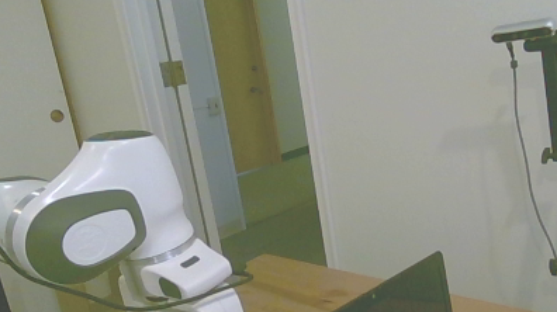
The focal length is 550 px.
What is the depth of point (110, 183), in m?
0.546
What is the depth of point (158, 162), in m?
0.581
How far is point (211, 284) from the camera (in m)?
0.587
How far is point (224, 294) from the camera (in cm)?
59.8
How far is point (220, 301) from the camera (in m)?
0.592
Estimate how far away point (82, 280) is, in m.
0.525
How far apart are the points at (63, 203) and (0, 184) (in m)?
0.127
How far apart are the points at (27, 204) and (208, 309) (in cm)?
20.1
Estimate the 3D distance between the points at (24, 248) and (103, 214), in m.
0.072
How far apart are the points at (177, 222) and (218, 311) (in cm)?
10.7
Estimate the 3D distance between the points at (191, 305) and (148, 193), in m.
0.126
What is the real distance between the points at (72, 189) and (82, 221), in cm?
3.8
